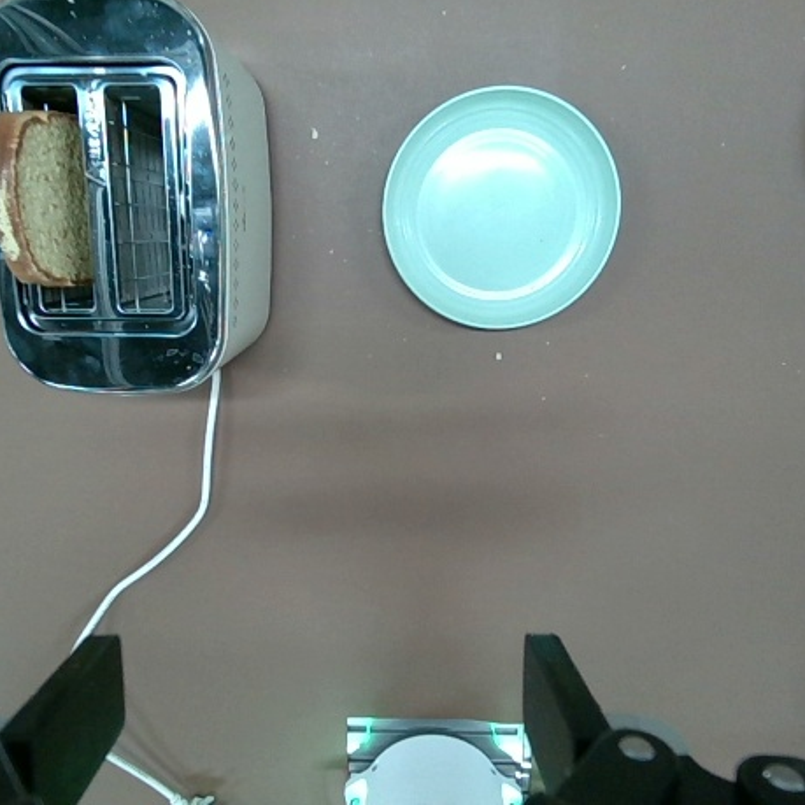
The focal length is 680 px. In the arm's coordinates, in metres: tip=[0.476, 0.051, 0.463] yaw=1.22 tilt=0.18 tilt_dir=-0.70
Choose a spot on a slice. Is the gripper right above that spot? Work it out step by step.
Slice: at (37, 174)
Spot straight below the gripper: (387, 329)
Gap right in the picture ≈ -0.199 m
Gap up in the picture ≈ 0.130 m
Picture right, in the arm's axes = (cos(yaw), sin(yaw)) = (cos(1.22), sin(1.22)) = (0.344, 0.939)
Picture up, in the arm's axes = (-sin(yaw), cos(yaw)) = (-0.939, 0.344)
Move = gap right * picture right + gap up * picture up = -0.199 * (0.344, 0.939) + 0.130 * (-0.939, 0.344) = (-0.191, -0.142) m
Target = tip + move = (0.476, 0.051) + (-0.191, -0.142) = (0.285, -0.091) m
Distance to move = sqrt((-0.191)^2 + (-0.142)^2) = 0.238 m
Lined up (within 0.02 m)? 0.238 >= 0.02, so no
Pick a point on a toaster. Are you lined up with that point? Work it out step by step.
Toaster: at (170, 111)
Spot straight below the gripper: (387, 329)
Gap right in the picture ≈ -0.123 m
Gap up in the picture ≈ 0.166 m
Picture right, in the arm's axes = (cos(yaw), sin(yaw)) = (cos(1.22), sin(1.22)) = (0.344, 0.939)
Picture up, in the arm's axes = (-sin(yaw), cos(yaw)) = (-0.939, 0.344)
Move = gap right * picture right + gap up * picture up = -0.123 * (0.344, 0.939) + 0.166 * (-0.939, 0.344) = (-0.198, -0.058) m
Target = tip + move = (0.476, 0.051) + (-0.198, -0.058) = (0.278, -0.007) m
Distance to move = sqrt((-0.198)^2 + (-0.058)^2) = 0.206 m
Lined up (within 0.02 m)? 0.206 >= 0.02, so no
